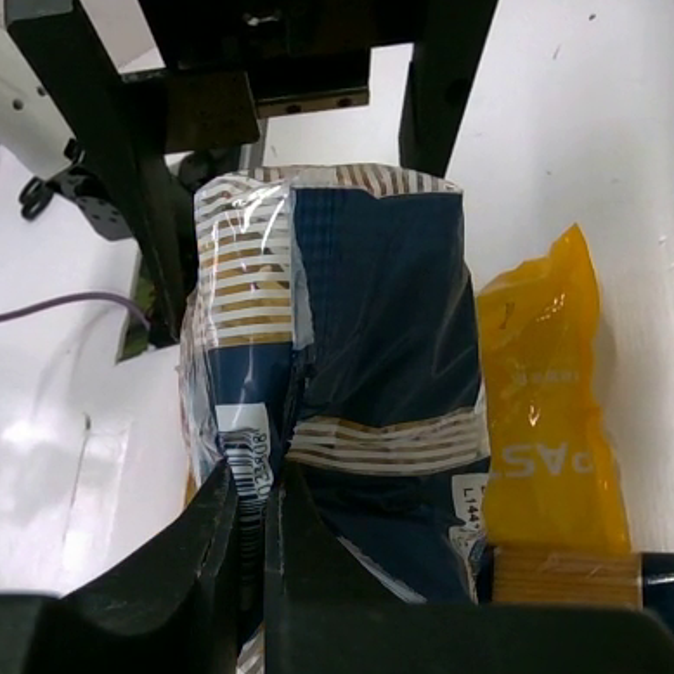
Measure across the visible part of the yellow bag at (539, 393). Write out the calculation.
Actual size ≈ 14.1 cm
Edge pixels: (523, 264), (559, 546)
Size in the image = √((559 - 523)² + (546 - 264)²) = 284 px
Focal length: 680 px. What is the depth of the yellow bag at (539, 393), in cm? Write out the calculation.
Depth = focal length · actual size / size in the image = 680 · 14.1 / 284 = 33.8 cm
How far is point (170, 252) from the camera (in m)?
0.253
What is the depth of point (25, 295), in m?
0.758
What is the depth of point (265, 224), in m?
0.125
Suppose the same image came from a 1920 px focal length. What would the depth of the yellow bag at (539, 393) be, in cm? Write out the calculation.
Depth = focal length · actual size / size in the image = 1920 · 14.1 / 284 = 95.3 cm
